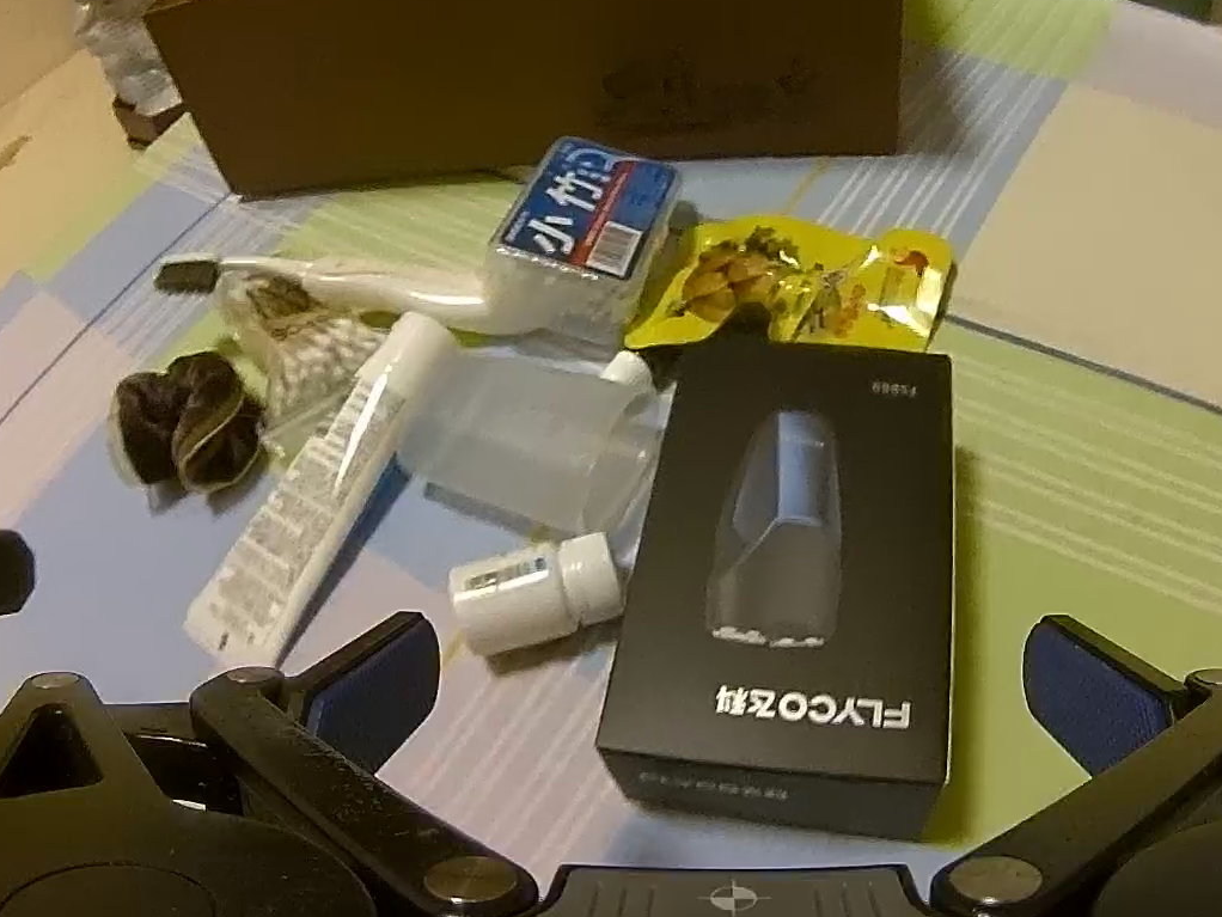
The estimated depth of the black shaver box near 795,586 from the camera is 20.6 centimetres.
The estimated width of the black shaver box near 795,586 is 7.6 centimetres.
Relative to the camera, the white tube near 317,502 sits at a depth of 26.6 centimetres.
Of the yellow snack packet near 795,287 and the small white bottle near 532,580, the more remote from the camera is the yellow snack packet.
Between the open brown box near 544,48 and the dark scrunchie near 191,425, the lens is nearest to the dark scrunchie.
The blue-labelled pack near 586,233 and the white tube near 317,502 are 12.8 centimetres apart.
